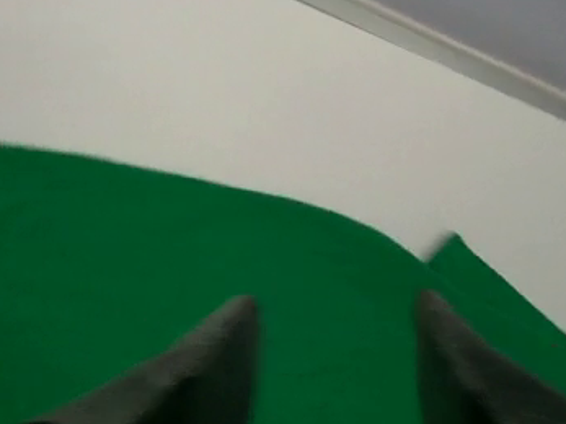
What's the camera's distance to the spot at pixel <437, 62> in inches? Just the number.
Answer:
24
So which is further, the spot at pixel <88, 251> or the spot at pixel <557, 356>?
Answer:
spot at pixel <557, 356>
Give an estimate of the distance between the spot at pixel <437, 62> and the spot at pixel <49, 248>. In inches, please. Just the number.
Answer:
15
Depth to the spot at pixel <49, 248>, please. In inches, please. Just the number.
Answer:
19
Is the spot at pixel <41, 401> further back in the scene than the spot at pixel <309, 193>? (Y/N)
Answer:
N
